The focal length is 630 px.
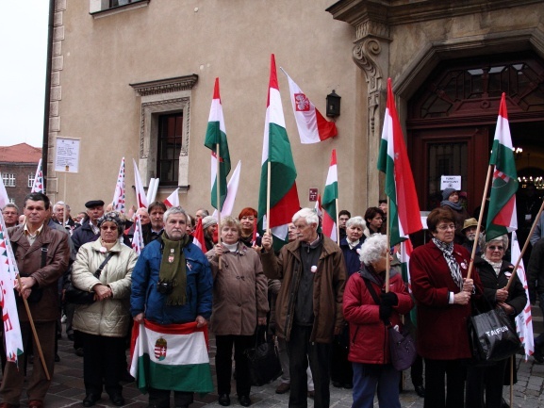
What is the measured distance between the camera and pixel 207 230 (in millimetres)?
7276

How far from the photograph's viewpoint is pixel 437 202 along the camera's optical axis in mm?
10279

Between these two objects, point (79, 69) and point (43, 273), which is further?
point (79, 69)

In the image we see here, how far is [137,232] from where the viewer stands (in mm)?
7044

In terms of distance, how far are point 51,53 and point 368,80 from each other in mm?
8804

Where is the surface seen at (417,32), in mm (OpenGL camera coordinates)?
(2359, 2788, -10287)

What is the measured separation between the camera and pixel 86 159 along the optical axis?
14756 millimetres

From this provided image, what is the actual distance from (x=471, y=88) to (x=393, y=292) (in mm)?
6535

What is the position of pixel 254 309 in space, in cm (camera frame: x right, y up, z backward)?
(-17, -98, -586)

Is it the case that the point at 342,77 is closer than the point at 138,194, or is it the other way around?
the point at 138,194

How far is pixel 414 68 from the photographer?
33.6ft

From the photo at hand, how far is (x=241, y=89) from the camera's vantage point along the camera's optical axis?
12327mm

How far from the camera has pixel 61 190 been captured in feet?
50.3

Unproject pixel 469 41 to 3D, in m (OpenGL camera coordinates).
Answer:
(3.03, 2.50, -9.74)

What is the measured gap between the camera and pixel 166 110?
13.6 m

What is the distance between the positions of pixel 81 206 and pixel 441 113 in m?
8.58

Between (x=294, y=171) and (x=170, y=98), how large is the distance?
824 cm

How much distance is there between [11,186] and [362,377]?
72.4 metres

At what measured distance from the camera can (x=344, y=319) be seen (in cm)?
507

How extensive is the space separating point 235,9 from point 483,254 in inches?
339

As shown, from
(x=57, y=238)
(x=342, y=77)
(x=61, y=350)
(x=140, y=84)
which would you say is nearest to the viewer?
(x=57, y=238)

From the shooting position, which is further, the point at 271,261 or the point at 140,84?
the point at 140,84

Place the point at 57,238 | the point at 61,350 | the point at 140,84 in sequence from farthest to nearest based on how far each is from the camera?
the point at 140,84, the point at 61,350, the point at 57,238
